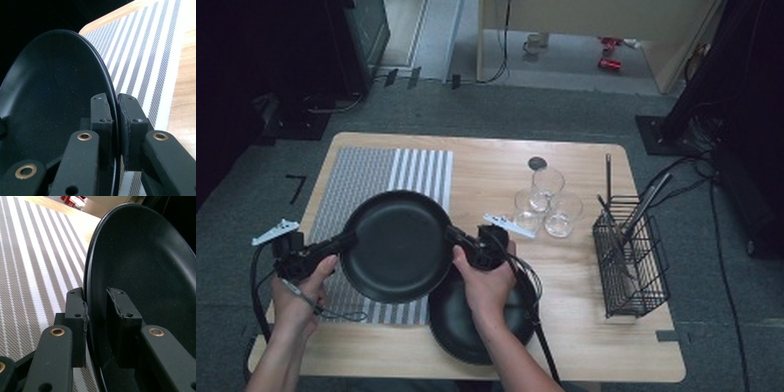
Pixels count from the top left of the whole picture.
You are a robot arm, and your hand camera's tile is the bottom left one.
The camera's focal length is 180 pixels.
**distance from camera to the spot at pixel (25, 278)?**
8.8 inches

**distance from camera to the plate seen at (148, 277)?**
8.0 inches

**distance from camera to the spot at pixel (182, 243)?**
9.2 inches

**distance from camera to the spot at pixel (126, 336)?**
3.1 inches

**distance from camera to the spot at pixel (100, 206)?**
85.4 inches

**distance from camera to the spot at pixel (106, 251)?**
6.5 inches

